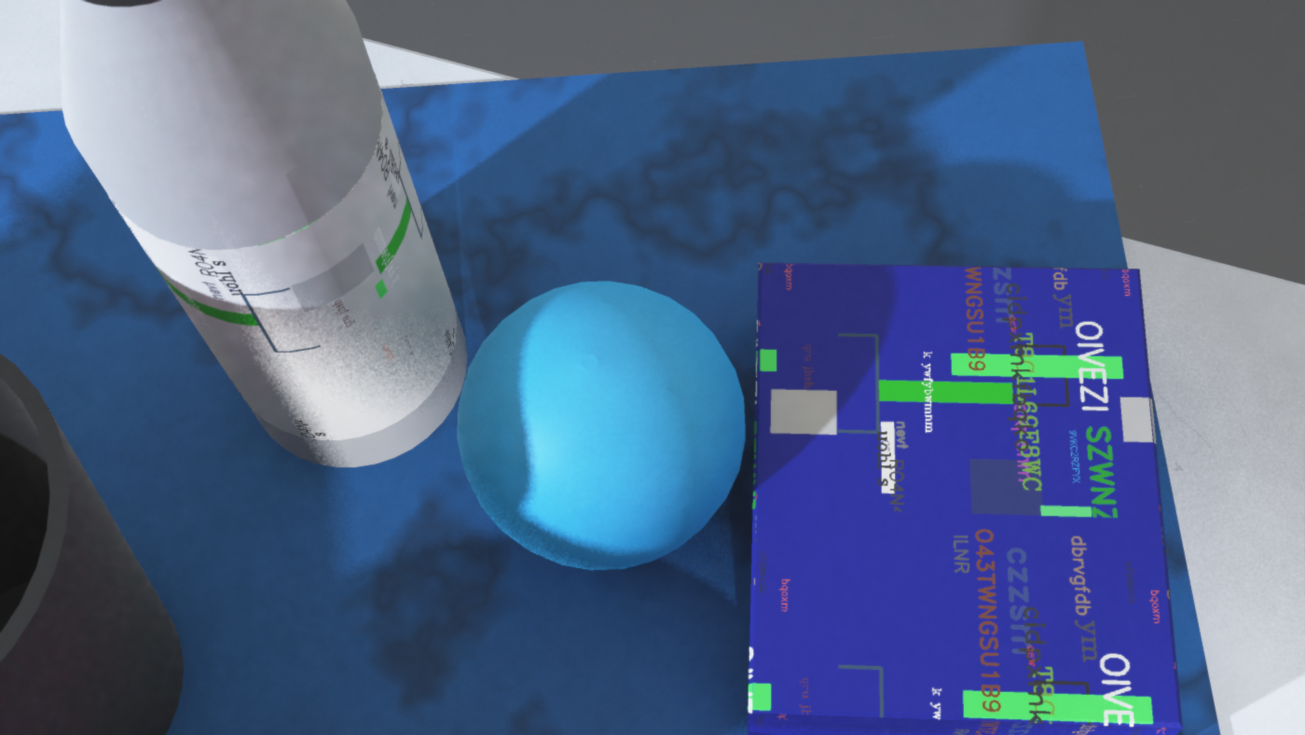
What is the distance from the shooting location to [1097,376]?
32.0 cm

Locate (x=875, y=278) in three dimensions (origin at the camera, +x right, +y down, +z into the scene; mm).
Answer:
(46, -18, 332)

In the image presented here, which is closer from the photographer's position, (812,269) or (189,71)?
(189,71)

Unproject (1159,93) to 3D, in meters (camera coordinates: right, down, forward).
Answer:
(0.430, -0.232, 1.373)

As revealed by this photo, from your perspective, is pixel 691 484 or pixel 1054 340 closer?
pixel 691 484

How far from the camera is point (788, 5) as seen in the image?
143.4cm

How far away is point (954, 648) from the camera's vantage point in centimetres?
29.8

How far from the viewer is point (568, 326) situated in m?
0.30

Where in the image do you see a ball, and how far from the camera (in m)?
[601,425], 0.291 m

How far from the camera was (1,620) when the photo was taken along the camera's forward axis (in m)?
0.33

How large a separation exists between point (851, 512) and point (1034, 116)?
122mm

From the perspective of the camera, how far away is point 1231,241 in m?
1.31

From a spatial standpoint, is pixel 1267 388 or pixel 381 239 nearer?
pixel 381 239

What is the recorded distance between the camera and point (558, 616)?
1.090 feet

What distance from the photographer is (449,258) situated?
370 mm

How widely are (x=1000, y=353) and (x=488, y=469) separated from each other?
0.344 ft

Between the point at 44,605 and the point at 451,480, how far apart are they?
0.11m

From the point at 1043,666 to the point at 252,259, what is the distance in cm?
15.8
